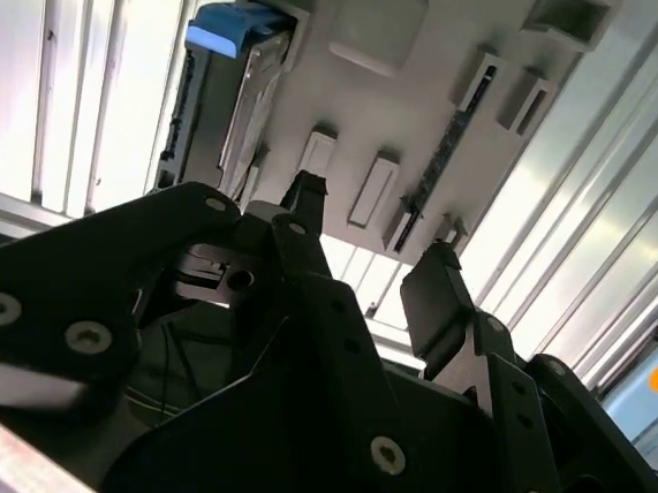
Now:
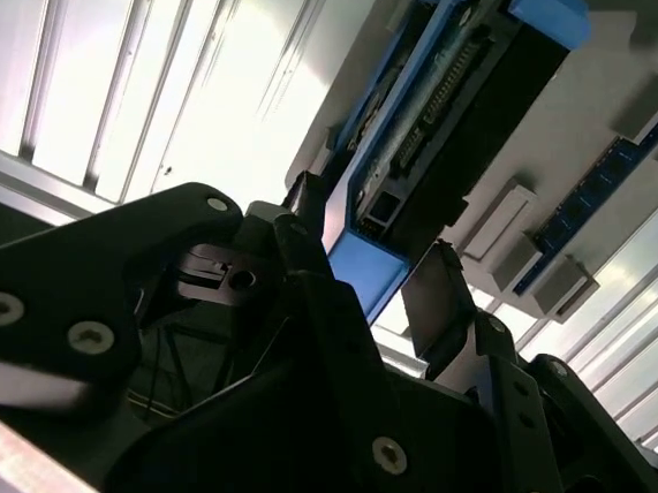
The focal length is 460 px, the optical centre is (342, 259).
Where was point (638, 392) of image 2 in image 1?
[546, 334]
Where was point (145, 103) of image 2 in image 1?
[68, 126]
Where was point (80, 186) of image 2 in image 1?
[28, 201]
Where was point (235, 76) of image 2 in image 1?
[135, 96]
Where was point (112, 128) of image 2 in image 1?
[45, 150]
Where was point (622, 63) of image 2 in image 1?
[445, 45]
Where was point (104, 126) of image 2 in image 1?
[38, 149]
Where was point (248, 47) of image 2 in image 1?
[140, 72]
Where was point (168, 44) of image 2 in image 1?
[77, 77]
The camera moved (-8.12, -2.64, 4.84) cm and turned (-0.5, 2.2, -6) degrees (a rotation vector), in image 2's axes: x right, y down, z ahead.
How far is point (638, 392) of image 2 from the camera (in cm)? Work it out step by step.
In image 1: (546, 334)
Lens distortion: small
With the camera's turn undone = (546, 334) rotated by (0.5, -2.2, 6) degrees = (516, 348)
Shift in x = 516 - 638 = -122 px
Pixels from centre = 516 - 342 = 174 px
Depth = (focal length * move right - pixels from centre * move ahead) / shift = (460 * (-8.12) - 174 * 4.84) / (-122) = (-3735.2 - 842.16) / (-122) = -4577.36 / (-122) = 37.5 cm
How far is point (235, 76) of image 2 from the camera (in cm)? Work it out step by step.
In image 1: (135, 96)
Lens distortion: small
With the camera's turn undone = (135, 96) rotated by (0.5, -2.2, 6) degrees = (132, 66)
Shift in x = 132 - 235 = -103 px
Pixels from centre = 132 - 342 = -210 px
Depth = (focal length * move right - pixels from centre * move ahead) / shift = (460 * (-8.12) - (-210) * 4.84) / (-103) = (-3735.2 - (-1016.4)) / (-103) = -2718.8 / (-103) = 26.4 cm
